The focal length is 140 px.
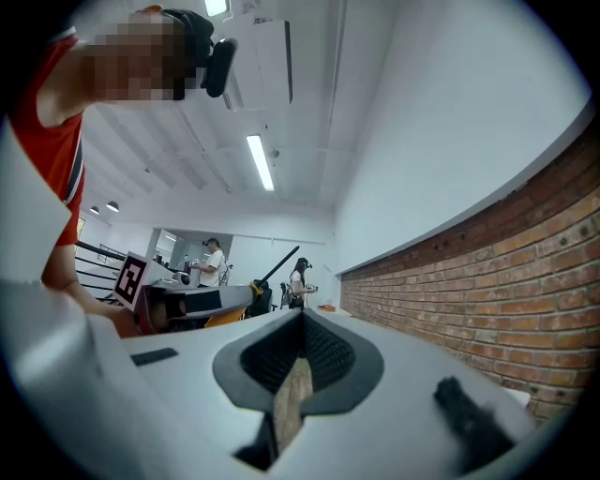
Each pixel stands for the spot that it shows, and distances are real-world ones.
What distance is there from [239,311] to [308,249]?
312.2 cm

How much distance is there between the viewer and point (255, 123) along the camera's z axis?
5.934 ft

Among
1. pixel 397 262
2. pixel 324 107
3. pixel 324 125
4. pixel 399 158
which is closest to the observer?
pixel 399 158

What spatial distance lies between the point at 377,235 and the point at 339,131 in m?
1.570

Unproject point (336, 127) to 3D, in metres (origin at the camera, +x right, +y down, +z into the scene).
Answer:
(0.488, -1.554, 1.640)

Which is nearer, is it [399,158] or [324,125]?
[399,158]

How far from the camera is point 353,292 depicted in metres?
2.094

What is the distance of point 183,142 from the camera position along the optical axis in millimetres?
2113

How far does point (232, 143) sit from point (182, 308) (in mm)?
2993

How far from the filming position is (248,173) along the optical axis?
2932 mm

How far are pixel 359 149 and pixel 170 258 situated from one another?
6.079 meters

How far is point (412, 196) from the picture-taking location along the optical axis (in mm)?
756

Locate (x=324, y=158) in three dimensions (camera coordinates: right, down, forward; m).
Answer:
(0.411, -1.375, 2.229)

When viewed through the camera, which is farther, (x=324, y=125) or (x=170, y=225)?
(x=170, y=225)

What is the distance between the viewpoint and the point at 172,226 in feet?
11.381

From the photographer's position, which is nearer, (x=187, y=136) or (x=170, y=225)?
(x=187, y=136)

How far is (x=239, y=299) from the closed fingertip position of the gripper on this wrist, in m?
0.070

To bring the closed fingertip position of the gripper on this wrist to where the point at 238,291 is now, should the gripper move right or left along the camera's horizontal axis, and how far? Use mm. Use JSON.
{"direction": "left", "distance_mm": 61}

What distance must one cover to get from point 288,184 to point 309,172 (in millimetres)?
613

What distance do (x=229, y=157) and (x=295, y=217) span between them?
78.94 inches

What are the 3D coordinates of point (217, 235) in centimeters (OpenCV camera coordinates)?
(-224.3, -9.1, 349.0)

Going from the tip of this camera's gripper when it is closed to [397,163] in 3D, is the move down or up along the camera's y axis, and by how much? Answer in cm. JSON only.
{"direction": "up", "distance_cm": 63.6}

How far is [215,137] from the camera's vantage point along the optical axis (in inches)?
80.23

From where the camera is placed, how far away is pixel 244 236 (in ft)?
10.986

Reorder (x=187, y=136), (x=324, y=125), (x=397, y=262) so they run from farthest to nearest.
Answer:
1. (x=187, y=136)
2. (x=324, y=125)
3. (x=397, y=262)

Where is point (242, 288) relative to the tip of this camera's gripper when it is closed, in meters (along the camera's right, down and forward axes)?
(-0.058, 0.002, 0.040)

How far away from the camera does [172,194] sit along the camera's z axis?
12.413 feet
